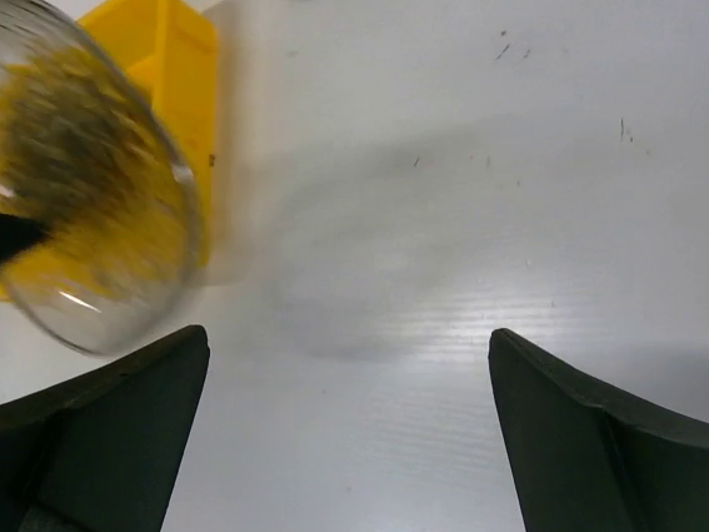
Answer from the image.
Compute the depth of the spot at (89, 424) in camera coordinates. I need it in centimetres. 8.7 centimetres
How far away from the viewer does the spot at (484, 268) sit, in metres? 0.275 metres
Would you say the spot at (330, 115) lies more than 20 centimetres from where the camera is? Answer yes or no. yes
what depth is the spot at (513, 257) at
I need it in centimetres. 26.7 centimetres
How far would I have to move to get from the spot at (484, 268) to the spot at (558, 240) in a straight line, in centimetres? 4.2 centimetres
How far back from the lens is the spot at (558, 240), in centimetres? 25.5 centimetres
